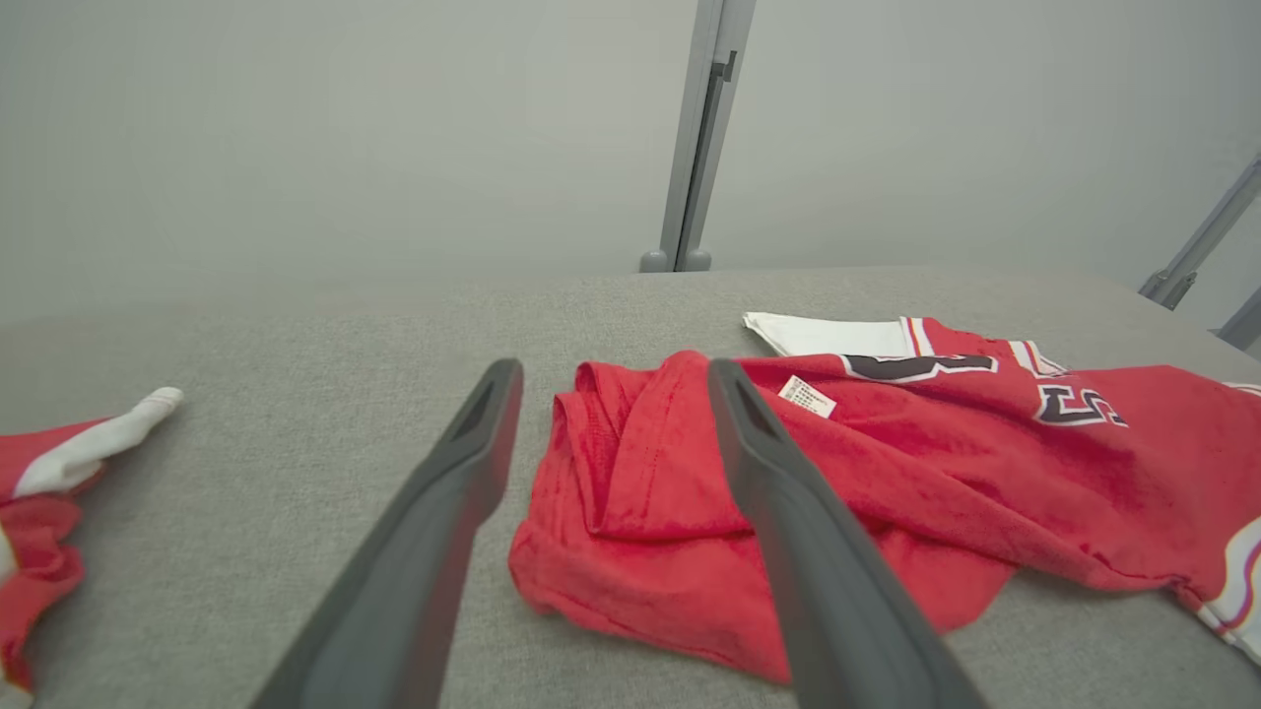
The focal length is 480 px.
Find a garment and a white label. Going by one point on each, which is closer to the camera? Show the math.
Garment: pixel (1005, 461), depth: about 20.6 cm
White label: pixel (799, 392), depth: about 24.6 cm
Depths: 20.6 < 24.6
Answer: garment
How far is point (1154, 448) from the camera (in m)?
0.224
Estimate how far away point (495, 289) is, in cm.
37.9
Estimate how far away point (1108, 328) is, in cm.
40.8
